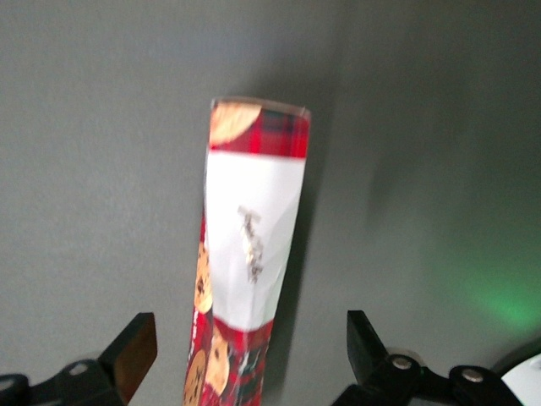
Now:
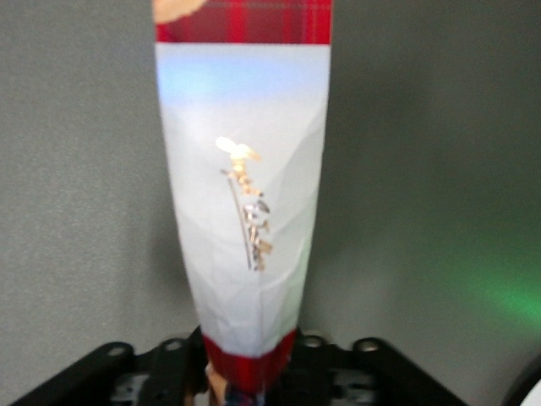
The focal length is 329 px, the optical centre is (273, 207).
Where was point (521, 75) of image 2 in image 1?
[485, 117]
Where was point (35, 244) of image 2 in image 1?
[107, 248]
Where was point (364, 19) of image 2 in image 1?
[345, 81]
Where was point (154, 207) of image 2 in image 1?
[186, 224]
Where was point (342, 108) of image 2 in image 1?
[328, 149]
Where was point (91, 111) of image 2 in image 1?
[144, 158]
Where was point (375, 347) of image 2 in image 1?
on the gripper
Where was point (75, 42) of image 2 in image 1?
[134, 113]
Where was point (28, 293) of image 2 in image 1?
[102, 281]
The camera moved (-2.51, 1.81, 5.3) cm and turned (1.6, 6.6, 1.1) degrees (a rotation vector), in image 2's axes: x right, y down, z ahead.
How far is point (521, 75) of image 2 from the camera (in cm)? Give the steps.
In image 1: (485, 117)
Lens distortion: small
Corrected for the turn = (485, 117) rotated by (-1.6, -6.6, -1.1) degrees = (432, 129)
Shift in x = 432 − 521 = -89 px
Pixels from centre = 432 − 273 = 159 px
Depth = (focal length × move right − pixels from centre × move ahead) / shift = (329 × (-2.51) − 159 × 5.3) / (-89) = (-825.79 − 842.7) / (-89) = -1668.49 / (-89) = 18.7 cm
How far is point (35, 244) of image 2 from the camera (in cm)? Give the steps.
In image 1: (107, 248)
Lens distortion: small
Corrected for the turn = (107, 248) rotated by (-1.6, -6.6, -1.1) degrees = (56, 264)
Shift in x = 56 − 35 = 21 px
Pixels from centre = 56 − 273 = -217 px
Depth = (focal length × move right − pixels from centre × move ahead) / shift = (329 × (-2.51) − (-217) × 5.3) / 21 = (-825.79 − (-1150.1)) / 21 = 324.31 / 21 = 15.4 cm
